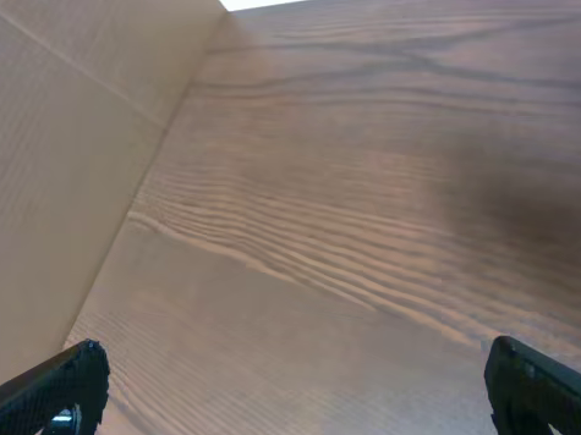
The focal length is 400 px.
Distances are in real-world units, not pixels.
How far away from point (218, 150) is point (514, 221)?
13.21 inches

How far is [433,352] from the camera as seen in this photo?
11.47 inches

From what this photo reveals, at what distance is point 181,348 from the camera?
40.8 centimetres

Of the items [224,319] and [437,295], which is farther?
[224,319]

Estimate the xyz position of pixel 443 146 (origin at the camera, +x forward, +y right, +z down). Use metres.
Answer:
(0.349, 0.134, -0.063)

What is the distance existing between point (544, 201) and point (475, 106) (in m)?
0.10

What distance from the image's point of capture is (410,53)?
405 millimetres

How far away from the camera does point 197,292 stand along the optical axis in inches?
16.75

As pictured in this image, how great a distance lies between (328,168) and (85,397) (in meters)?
0.34

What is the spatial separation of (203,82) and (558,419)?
57.2 centimetres

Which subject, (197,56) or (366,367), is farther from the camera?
(197,56)

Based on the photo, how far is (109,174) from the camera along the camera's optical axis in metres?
0.52

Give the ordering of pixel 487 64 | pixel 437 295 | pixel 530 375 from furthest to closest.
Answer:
pixel 487 64, pixel 437 295, pixel 530 375

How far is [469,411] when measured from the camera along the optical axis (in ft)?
0.88

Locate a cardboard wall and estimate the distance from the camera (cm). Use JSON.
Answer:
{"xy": [4, 170], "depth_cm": 42.6}

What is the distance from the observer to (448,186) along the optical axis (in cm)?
33.3

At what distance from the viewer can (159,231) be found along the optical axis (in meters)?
0.49

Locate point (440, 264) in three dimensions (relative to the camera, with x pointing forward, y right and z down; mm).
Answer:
(313, 118, 37)
